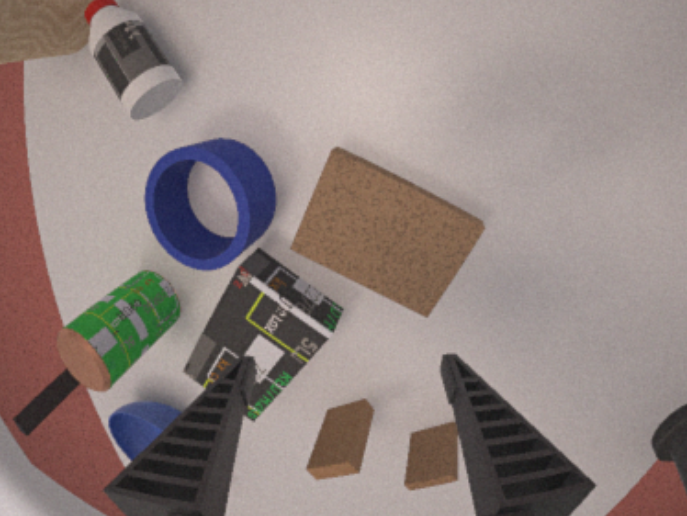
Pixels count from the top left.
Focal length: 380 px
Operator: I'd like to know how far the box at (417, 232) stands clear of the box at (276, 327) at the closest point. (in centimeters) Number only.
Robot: 3
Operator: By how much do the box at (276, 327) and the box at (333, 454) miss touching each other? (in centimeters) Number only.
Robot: 6
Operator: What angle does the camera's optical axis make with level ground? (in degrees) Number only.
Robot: 63
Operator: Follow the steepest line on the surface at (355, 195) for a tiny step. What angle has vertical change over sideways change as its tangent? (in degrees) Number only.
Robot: 0
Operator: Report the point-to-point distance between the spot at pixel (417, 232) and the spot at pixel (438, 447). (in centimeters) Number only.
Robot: 21
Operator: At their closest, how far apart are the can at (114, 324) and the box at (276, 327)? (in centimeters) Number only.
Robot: 4
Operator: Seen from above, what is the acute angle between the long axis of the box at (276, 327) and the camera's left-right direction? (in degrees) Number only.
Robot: 56
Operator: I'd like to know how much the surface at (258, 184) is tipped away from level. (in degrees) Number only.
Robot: 90
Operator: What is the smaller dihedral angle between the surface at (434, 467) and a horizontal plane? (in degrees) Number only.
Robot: 90
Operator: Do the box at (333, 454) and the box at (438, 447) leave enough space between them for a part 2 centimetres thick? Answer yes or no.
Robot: Yes.
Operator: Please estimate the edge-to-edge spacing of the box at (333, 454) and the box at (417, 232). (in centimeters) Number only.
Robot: 12
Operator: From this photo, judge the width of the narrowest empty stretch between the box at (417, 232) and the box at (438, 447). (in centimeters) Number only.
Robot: 14
